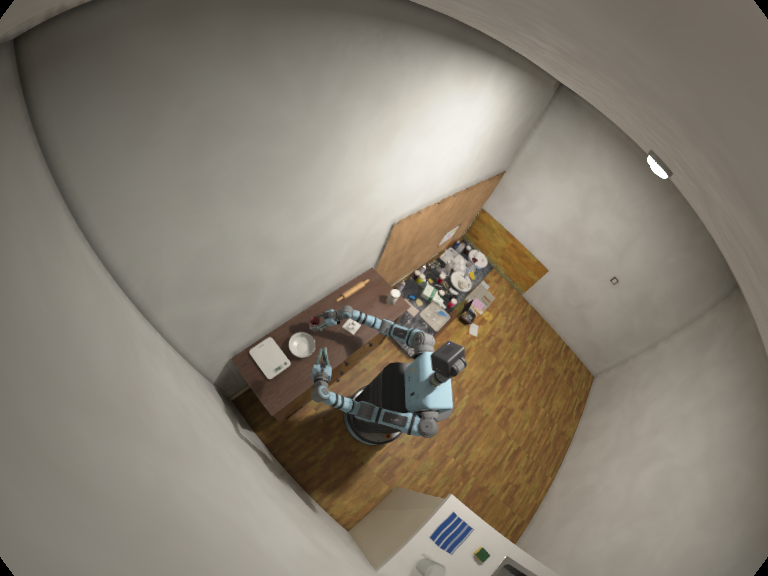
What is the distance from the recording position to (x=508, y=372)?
9.491 feet

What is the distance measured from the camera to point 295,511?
2.952 feet

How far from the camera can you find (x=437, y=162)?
5.192ft

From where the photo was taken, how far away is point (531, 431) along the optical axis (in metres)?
2.549

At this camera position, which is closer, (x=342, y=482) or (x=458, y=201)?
(x=342, y=482)

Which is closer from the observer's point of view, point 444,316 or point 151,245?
point 151,245

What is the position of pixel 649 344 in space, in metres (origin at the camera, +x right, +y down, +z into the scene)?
(3.362, 0.715, 2.405)

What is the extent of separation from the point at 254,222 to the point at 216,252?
0.172 metres

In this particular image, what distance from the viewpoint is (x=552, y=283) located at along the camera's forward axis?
3.202 meters

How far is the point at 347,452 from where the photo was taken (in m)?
2.046

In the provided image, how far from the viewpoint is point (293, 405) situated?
68.59 inches

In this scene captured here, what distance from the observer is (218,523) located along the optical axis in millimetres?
303

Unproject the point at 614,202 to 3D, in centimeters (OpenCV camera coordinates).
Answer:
(241.5, -89.6, 217.4)

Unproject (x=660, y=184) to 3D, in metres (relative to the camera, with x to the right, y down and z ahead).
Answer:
(2.722, -1.019, 1.688)

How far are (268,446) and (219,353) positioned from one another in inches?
41.59

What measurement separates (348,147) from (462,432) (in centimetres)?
253.6

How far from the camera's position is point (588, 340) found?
10.208 feet

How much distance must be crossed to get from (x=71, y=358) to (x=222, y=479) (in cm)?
48.1

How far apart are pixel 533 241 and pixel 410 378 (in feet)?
8.916

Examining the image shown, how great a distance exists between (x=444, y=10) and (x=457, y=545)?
2.324 m

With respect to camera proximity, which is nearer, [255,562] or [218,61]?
[255,562]

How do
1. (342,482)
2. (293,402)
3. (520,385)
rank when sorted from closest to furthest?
1. (293,402)
2. (342,482)
3. (520,385)

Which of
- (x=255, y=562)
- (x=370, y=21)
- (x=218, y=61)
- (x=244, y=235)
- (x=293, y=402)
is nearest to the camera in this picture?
(x=255, y=562)
